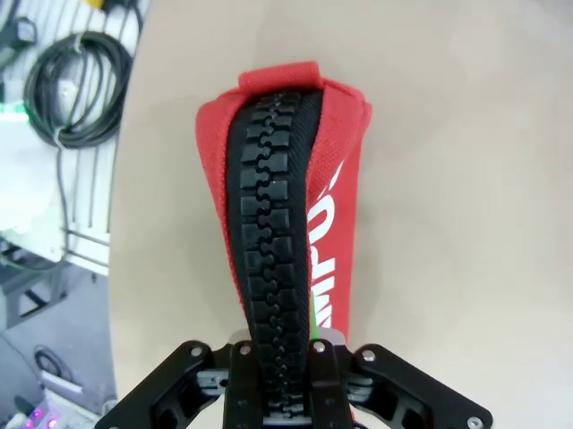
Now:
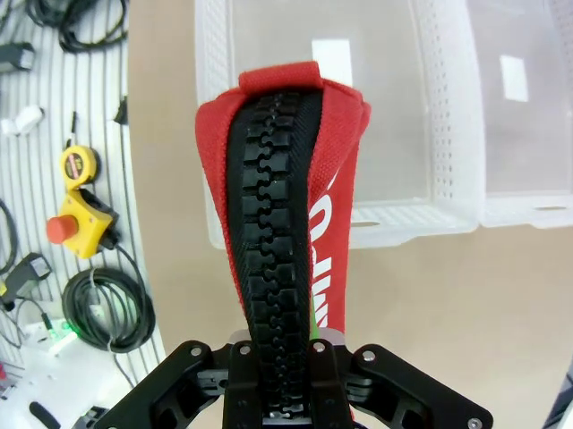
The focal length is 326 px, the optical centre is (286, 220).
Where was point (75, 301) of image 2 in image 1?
[44, 71]
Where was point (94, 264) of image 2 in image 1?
[89, 32]
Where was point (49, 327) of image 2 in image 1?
[0, 100]
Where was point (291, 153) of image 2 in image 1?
on the gripper
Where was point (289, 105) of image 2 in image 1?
on the gripper
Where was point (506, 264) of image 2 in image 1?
out of view
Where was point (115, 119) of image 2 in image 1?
out of view
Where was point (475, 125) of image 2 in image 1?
out of view
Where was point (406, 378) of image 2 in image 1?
on the gripper
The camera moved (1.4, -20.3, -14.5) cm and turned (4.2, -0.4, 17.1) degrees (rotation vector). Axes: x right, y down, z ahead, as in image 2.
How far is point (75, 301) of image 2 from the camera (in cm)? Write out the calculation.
In image 1: (44, 71)
Lens distortion: too large to triangulate
Estimated depth ≈ 44.7 cm
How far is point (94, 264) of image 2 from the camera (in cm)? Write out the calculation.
In image 1: (89, 32)
Lens distortion: too large to triangulate
Estimated depth ≈ 46.3 cm
